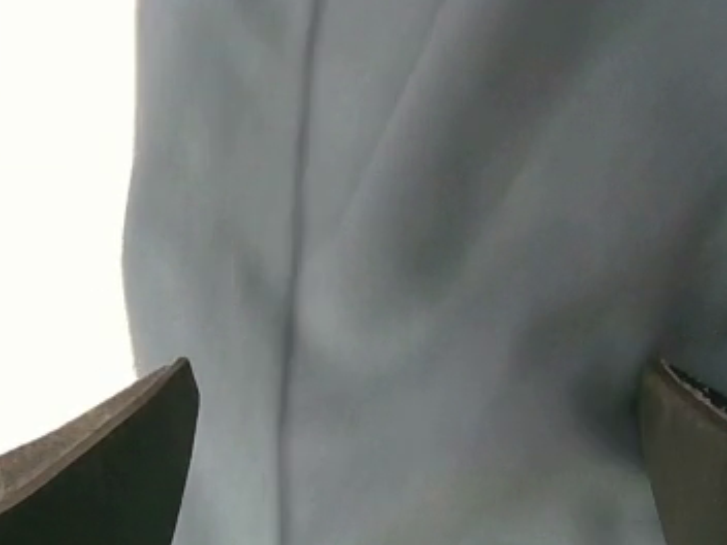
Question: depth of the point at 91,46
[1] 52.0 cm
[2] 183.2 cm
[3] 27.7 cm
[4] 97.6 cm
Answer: [3]

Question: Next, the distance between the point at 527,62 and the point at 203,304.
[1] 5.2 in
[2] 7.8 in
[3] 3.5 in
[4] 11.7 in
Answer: [1]

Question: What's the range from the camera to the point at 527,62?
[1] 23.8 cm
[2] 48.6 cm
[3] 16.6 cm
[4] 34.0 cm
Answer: [3]

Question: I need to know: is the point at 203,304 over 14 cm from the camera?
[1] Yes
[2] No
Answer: [1]

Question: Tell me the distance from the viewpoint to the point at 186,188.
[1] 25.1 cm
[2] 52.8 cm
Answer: [1]

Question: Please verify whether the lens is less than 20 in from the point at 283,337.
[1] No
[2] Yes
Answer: [2]

